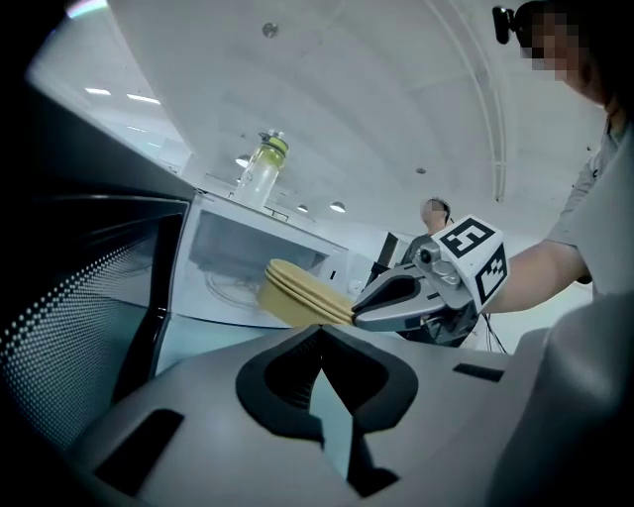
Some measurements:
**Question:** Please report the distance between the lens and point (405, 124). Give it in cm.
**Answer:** 203.7 cm

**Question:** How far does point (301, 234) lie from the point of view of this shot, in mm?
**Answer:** 299 mm

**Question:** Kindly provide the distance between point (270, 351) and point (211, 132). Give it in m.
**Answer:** 4.902 m

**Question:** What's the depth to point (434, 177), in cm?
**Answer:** 296.1 cm

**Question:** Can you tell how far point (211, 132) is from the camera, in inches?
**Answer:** 107.3 in

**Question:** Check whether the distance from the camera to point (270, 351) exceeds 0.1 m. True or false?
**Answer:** false

